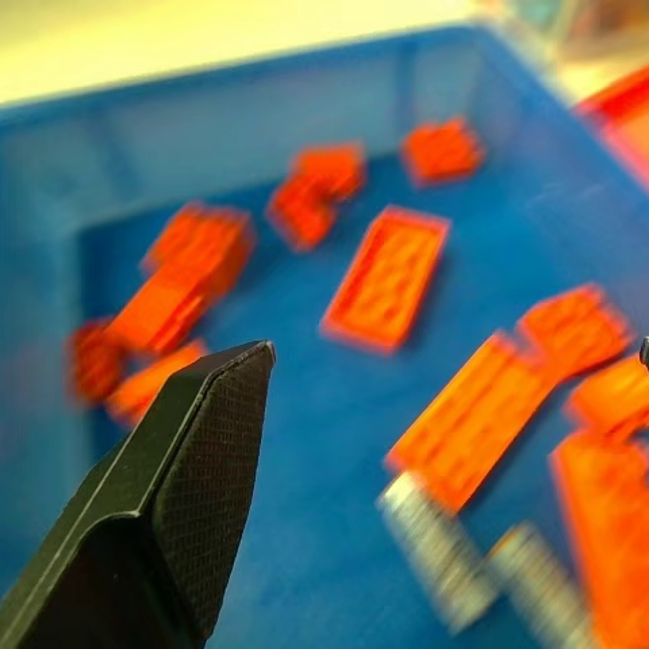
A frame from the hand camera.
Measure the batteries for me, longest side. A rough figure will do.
about 2 in

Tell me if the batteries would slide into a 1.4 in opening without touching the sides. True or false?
true

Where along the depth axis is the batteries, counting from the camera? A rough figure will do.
about 7 in

